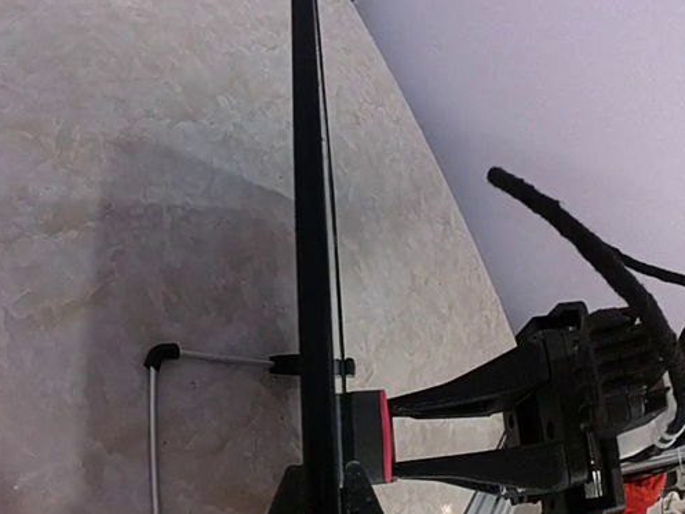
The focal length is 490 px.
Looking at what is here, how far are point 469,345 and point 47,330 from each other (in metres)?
0.517

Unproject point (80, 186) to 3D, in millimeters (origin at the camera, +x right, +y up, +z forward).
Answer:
(-171, 45, 286)

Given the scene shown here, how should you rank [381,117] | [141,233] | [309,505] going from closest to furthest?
1. [309,505]
2. [141,233]
3. [381,117]

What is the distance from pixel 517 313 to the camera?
807 millimetres

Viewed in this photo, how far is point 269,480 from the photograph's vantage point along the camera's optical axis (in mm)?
325

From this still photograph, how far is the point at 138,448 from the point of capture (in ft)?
0.854

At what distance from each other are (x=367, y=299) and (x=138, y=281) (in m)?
0.246

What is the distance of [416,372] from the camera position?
0.512m

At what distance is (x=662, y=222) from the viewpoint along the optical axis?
0.633 meters

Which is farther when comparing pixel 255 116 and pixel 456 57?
pixel 456 57

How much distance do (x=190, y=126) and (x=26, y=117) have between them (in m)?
0.142

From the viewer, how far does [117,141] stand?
31.8 centimetres

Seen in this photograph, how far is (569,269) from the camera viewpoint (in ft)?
2.418

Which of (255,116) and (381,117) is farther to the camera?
(381,117)

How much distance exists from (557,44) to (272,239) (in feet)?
1.802

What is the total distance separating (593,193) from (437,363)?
1.240 feet

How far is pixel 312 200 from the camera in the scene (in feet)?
0.300

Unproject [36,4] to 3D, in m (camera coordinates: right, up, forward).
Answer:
(-0.234, 0.194, 0.287)

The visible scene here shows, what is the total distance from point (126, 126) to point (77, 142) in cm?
4.6

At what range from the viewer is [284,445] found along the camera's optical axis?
0.346 meters

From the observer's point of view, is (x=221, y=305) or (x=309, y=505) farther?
(x=221, y=305)

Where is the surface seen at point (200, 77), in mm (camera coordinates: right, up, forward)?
(-127, 161, 404)

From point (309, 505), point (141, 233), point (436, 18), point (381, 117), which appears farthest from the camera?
point (436, 18)
